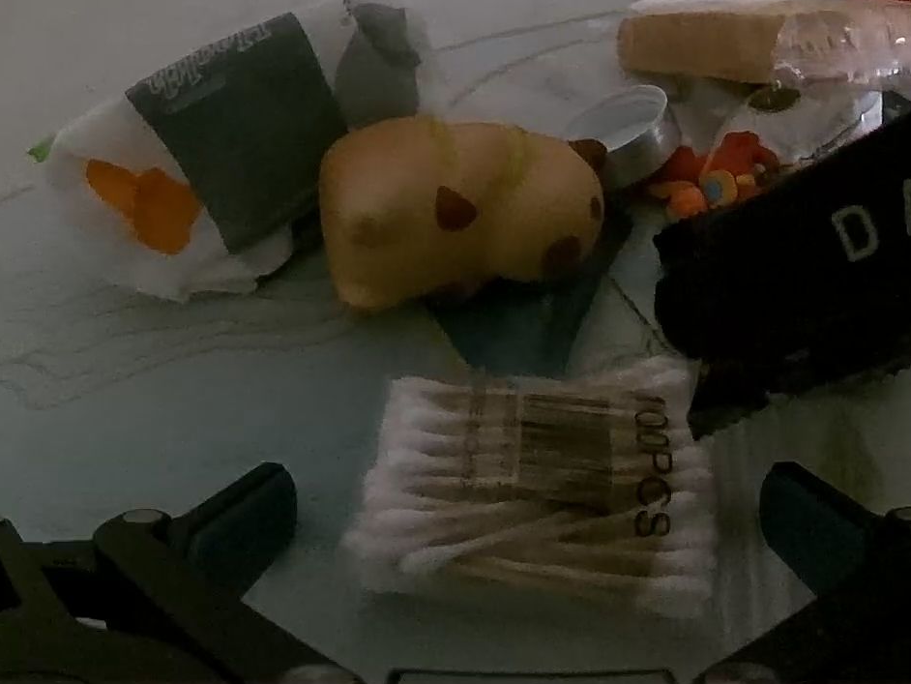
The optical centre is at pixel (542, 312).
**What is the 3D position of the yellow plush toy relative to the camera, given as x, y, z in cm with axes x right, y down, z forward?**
(-2.4, -2.3, 18.6)

